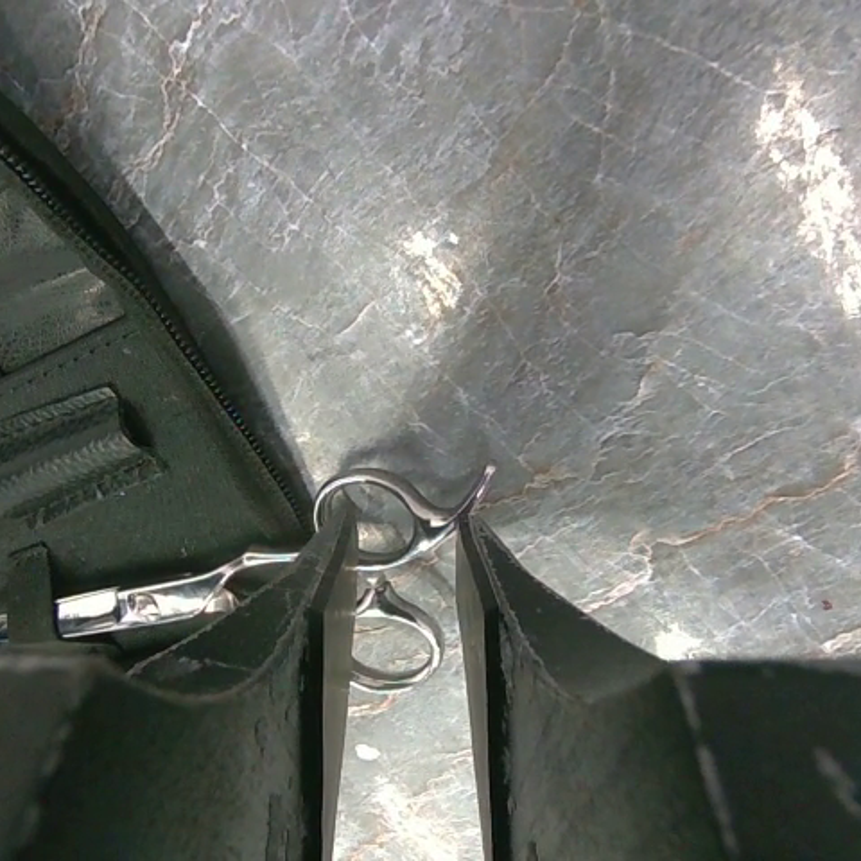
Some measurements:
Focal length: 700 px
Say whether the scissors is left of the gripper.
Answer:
Yes.
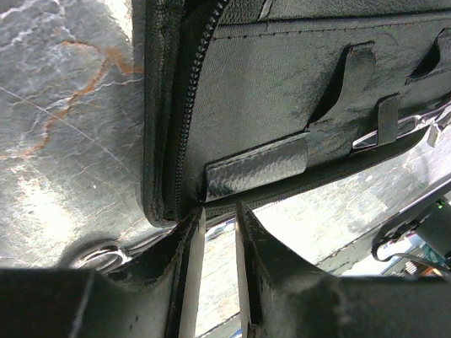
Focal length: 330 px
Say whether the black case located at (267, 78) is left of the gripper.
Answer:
No.
